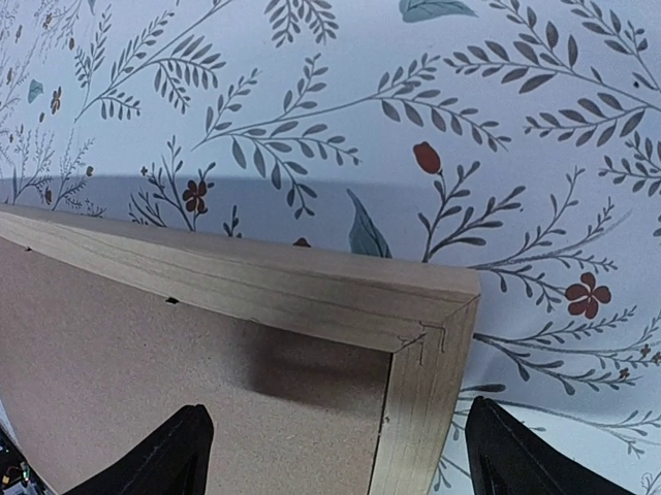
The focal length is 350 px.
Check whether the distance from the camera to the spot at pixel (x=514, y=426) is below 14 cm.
yes
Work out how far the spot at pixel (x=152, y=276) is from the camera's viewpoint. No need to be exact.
10 cm
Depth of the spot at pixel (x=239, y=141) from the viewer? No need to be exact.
12 cm
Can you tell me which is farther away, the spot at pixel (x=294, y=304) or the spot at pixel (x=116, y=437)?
the spot at pixel (x=116, y=437)
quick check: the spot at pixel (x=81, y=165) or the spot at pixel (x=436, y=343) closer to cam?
the spot at pixel (x=436, y=343)
